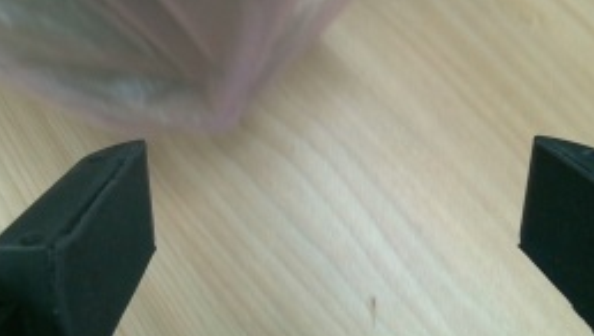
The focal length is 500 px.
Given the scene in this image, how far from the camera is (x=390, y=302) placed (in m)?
0.21

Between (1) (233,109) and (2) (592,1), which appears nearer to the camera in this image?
(1) (233,109)

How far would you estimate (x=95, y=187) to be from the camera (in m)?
0.08

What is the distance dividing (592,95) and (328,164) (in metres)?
0.17

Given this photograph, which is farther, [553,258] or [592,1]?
[592,1]

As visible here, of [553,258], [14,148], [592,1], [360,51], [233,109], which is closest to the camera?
[553,258]

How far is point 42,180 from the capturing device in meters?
0.20

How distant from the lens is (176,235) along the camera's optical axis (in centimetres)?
20.0

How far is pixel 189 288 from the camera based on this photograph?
0.637ft

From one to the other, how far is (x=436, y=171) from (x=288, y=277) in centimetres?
9.0

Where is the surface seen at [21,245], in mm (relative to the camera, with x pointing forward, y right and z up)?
(62, -34, -9)

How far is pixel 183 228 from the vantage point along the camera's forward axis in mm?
202

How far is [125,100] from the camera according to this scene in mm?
212

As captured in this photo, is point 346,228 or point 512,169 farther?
point 512,169

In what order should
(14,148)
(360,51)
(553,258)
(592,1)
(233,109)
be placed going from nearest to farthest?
(553,258) < (14,148) < (233,109) < (360,51) < (592,1)

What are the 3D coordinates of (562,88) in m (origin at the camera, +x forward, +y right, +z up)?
(0.283, 0.152, 0.045)

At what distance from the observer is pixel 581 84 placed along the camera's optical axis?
288 mm

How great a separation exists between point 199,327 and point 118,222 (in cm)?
12.1

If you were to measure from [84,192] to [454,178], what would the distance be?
19.9 cm

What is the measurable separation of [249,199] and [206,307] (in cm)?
4.7

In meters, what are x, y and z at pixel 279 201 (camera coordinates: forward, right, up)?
(0.217, -0.007, -0.014)

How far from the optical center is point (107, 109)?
0.693ft

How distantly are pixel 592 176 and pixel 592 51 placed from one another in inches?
10.66
